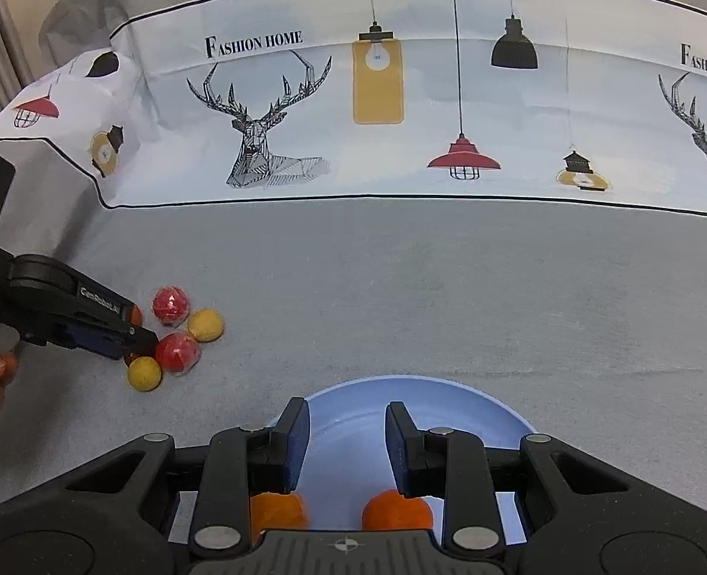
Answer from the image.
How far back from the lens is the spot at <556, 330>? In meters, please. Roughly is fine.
About 0.30 meters from the camera.
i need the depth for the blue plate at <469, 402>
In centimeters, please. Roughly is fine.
The camera is 25 centimeters from the blue plate at <469, 402>.
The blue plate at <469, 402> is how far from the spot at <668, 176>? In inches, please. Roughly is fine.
Estimated: 16 inches.
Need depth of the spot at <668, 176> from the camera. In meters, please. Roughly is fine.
About 0.41 meters.
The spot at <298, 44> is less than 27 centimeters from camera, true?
No.
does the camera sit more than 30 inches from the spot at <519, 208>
No.
